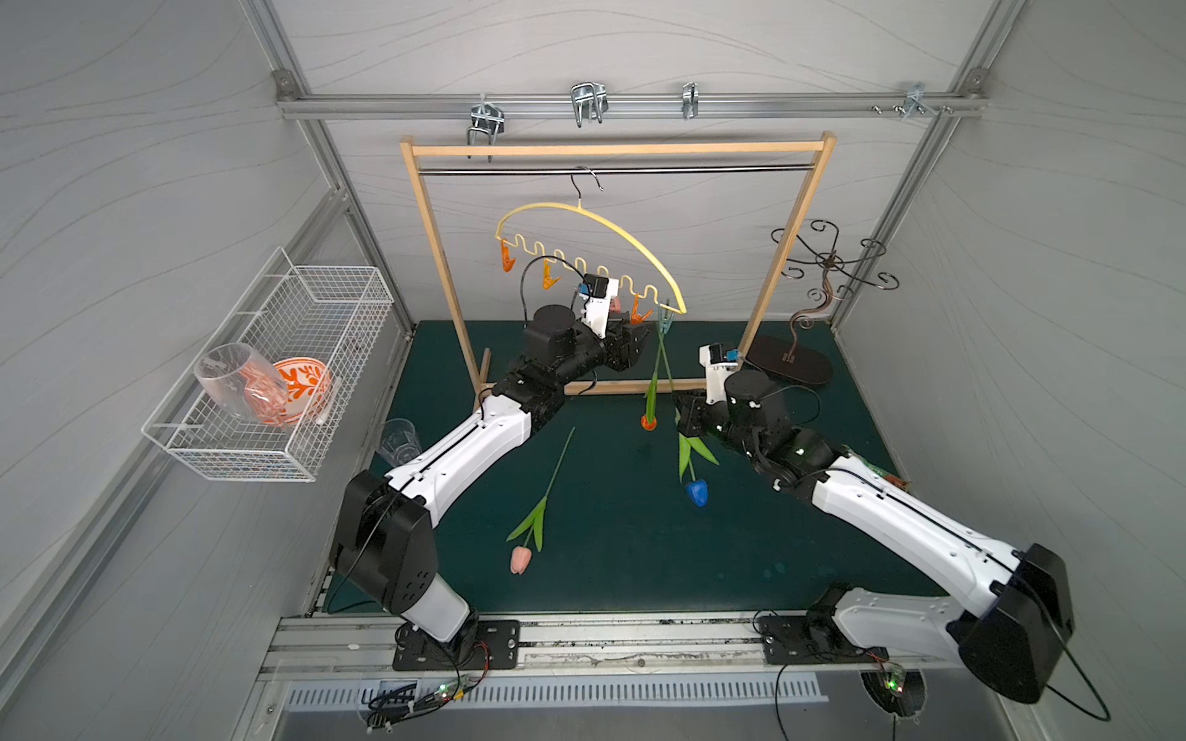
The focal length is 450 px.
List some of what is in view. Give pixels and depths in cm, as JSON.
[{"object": "pink artificial tulip", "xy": [521, 559], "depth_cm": 81.9}, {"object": "aluminium base rail", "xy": [546, 643], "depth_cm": 76.7}, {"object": "dark metal jewelry stand", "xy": [789, 357], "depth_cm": 113.8}]
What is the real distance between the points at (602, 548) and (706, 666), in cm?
25.3
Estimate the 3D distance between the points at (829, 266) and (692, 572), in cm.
65.2
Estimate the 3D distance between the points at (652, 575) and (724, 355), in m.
0.434
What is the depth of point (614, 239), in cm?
71.4
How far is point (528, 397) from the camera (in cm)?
59.8
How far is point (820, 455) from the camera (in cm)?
55.3
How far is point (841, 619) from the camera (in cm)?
63.3
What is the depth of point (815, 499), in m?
0.543
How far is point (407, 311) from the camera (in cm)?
123.4
